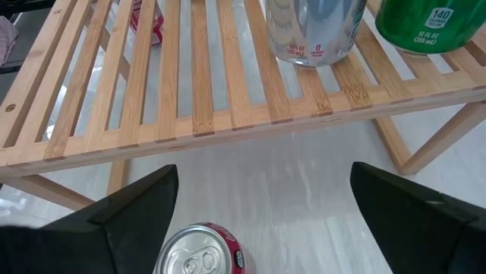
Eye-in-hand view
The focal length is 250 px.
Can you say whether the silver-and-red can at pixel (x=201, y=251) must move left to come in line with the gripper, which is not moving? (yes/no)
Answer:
No.
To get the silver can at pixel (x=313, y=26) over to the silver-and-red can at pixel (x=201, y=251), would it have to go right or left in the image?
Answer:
left
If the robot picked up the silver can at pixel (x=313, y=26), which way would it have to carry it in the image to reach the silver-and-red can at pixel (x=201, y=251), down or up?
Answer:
down
